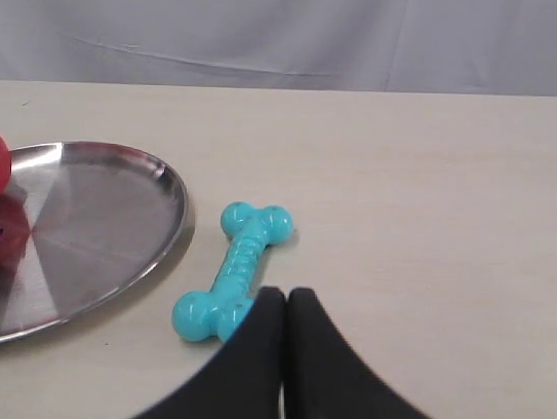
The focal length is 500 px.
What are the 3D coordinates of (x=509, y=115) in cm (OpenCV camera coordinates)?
(27.8, -11.3, 61.3)

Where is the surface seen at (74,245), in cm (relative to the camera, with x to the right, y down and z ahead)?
(-16.5, 2.9, 41.0)

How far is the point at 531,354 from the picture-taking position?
1.074ft

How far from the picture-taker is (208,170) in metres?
0.509

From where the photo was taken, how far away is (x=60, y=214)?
0.444m

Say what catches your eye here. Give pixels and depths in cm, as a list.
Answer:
- bone (237, 267): 35.6 cm
- plate (103, 229): 42.7 cm

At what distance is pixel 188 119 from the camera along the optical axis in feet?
1.987

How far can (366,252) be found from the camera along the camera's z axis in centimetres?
40.8

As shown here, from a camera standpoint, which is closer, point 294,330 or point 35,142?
point 294,330

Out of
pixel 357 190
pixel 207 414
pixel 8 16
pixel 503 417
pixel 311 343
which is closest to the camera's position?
pixel 207 414

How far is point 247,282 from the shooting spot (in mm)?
350

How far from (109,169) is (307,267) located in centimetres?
23.2

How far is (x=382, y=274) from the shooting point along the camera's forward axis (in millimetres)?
386

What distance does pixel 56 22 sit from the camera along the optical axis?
862mm

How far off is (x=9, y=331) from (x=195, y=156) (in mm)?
255

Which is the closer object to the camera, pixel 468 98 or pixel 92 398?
pixel 92 398

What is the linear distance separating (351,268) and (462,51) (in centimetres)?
62.1

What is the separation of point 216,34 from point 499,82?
50.0 cm
